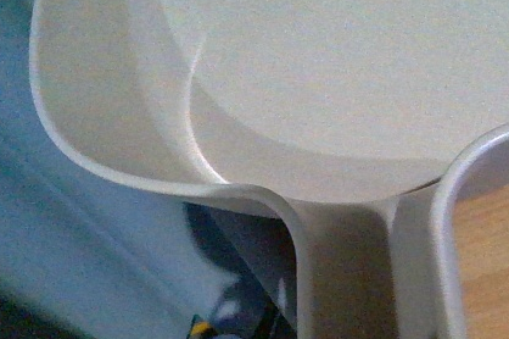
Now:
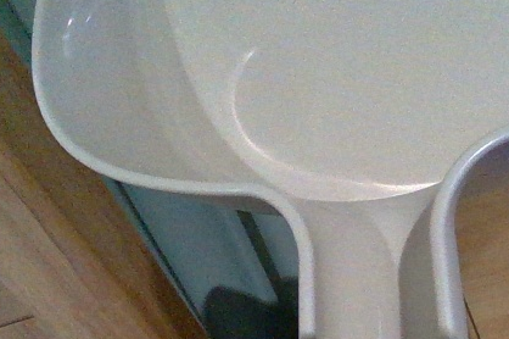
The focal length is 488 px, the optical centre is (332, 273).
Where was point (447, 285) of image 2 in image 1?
moved
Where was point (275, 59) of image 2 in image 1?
out of view
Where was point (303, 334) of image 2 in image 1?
moved
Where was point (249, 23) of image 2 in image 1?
out of view
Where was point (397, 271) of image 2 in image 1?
moved
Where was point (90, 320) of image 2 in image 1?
out of view
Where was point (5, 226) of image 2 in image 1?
out of view
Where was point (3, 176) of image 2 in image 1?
out of view
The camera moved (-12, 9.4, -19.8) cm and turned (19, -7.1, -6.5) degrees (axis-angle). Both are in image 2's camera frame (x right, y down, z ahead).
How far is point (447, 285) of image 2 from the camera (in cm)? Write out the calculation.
In image 1: it moved, so can't triangulate
Depth ≈ 7.6 cm
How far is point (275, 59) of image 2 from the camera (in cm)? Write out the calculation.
In image 1: out of view, so can't triangulate
Depth ≈ 18.8 cm
